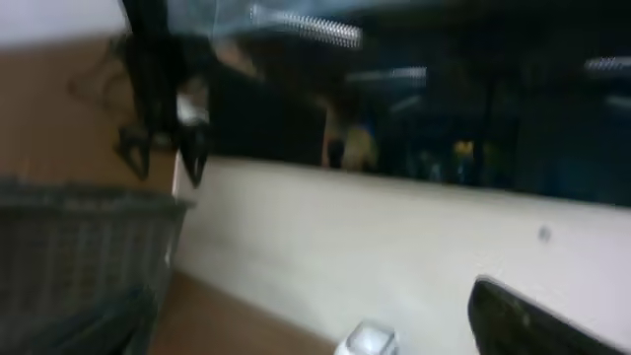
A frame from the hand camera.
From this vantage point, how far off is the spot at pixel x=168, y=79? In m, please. 0.435
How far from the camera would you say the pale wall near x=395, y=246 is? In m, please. 0.688
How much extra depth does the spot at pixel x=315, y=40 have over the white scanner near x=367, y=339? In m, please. 0.118
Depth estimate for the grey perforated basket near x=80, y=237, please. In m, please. 0.501
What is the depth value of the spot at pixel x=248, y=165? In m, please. 0.951
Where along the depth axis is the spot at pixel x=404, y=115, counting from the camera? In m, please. 0.701
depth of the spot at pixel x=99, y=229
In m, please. 0.520
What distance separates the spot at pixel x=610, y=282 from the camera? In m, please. 0.500
